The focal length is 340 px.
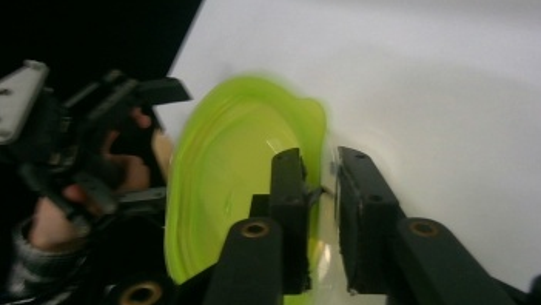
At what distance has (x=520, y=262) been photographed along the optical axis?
0.105m

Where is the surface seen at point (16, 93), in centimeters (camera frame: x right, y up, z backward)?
(-17.2, 4.0, -23.5)

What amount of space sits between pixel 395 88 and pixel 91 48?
0.980 metres

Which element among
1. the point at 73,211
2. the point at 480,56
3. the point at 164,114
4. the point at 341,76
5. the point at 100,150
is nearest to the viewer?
the point at 480,56

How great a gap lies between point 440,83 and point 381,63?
0.038 meters

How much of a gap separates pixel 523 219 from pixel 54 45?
108.1 cm

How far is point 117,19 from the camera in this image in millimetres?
847

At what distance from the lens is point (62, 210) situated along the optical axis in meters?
0.242

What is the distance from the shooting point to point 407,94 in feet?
0.518

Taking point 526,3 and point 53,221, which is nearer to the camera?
point 526,3

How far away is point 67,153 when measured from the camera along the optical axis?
25.4 cm

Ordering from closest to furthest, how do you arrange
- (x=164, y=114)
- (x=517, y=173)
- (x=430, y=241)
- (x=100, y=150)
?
(x=430, y=241) < (x=517, y=173) < (x=100, y=150) < (x=164, y=114)

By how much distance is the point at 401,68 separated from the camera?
0.541 ft

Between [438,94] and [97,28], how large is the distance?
0.979 meters

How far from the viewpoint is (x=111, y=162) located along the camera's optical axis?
27.3 cm

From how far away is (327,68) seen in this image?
21.0 centimetres

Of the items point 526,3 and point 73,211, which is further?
point 73,211

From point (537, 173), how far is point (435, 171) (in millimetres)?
36

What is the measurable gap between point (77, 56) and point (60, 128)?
808 mm

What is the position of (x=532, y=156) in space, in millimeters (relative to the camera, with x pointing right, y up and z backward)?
(91, -1, -111)

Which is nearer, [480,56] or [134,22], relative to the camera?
[480,56]

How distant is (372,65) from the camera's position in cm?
18.1

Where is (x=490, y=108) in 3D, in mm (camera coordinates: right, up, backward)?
(86, 17, -126)
